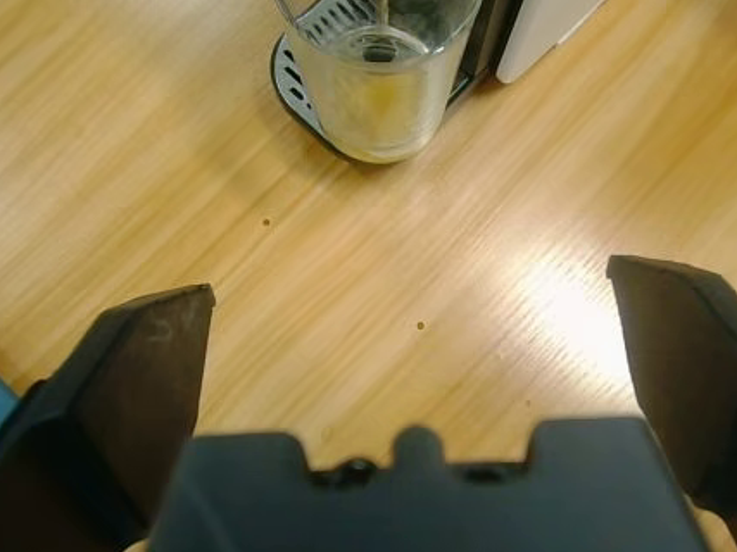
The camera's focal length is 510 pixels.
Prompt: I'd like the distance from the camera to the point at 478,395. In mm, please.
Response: 262

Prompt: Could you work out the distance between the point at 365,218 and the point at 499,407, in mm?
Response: 124

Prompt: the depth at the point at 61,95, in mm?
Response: 293

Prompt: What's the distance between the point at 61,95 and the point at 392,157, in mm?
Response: 182

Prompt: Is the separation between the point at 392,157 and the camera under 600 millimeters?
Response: Yes

